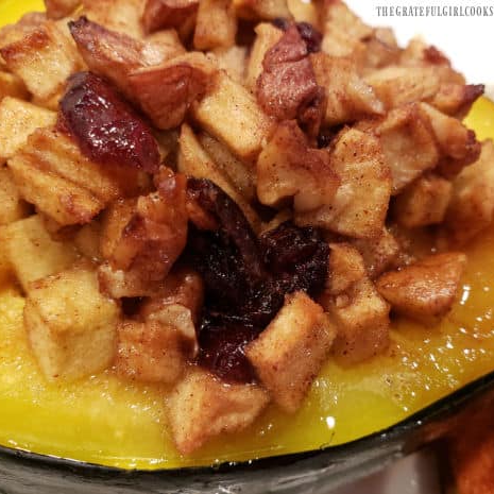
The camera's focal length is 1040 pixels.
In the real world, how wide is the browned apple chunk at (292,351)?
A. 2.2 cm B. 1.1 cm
B
